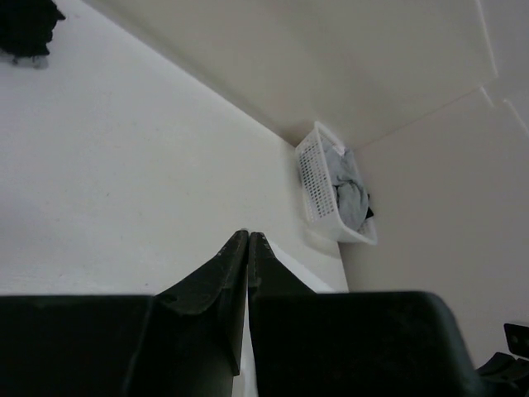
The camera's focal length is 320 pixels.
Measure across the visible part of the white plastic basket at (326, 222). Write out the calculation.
Real size: about 33.3 cm
Edges: (307, 136), (349, 242)
Apparent size = sqrt((349 - 307)^2 + (242 - 136)^2) = 114 px
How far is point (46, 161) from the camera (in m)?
0.404
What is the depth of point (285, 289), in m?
0.081
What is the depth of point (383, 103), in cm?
89.8
